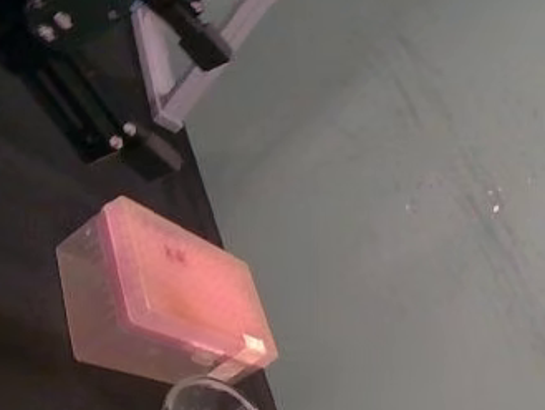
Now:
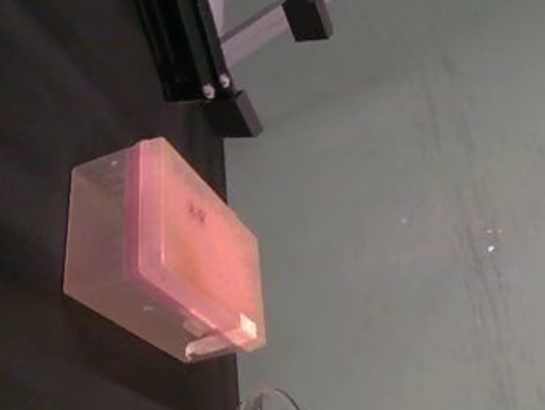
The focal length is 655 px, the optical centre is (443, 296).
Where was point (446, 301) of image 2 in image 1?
[467, 270]
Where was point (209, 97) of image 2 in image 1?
[118, 147]
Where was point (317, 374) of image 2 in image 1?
[366, 374]
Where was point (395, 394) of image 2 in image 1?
[443, 372]
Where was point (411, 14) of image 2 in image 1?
[360, 7]
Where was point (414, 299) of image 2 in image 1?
[437, 278]
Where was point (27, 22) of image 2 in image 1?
out of view
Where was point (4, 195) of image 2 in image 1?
out of view
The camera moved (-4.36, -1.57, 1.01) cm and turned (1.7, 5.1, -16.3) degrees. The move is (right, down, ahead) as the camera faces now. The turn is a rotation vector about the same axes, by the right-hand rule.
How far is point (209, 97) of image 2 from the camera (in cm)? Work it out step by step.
In image 1: (118, 147)
Lens distortion: small
Without the rotation = (118, 147) rotated by (-1.7, -5.1, 16.3) degrees = (101, 64)
Disparity in x = 101 - 209 = -108 px
Pixels from centre = 101 - 443 = -342 px
Depth = (focal length * move right - pixels from centre * move ahead) / disparity = (655 * (-4.36) - (-342) * 1.01) / (-108) = (-2855.8 - (-345.42)) / (-108) = -2510.38 / (-108) = 23.2 cm
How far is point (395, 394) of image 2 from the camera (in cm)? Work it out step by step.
In image 1: (443, 372)
Lens distortion: small
Without the rotation = (443, 372) rotated by (-1.7, -5.1, 16.3) degrees = (361, 381)
Disparity in x = 361 - 395 = -34 px
Pixels from centre = 361 - 443 = -82 px
Depth = (focal length * move right - pixels from centre * move ahead) / disparity = (655 * (-4.36) - (-82) * 1.01) / (-34) = (-2855.8 - (-82.82)) / (-34) = -2772.98 / (-34) = 81.6 cm
